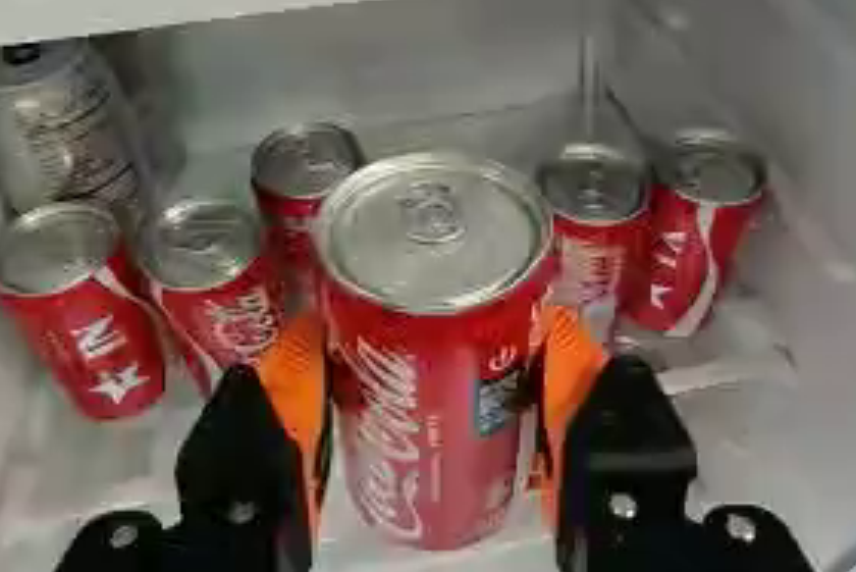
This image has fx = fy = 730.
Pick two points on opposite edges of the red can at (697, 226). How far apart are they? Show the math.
Real size ≈ 10.9 cm
Endpoints: (675, 334), (718, 130)
Apparent size = √((718 - 675)² + (334 - 130)²) = 208 px
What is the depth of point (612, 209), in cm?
32.9
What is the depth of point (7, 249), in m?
0.313
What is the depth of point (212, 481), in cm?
12.6
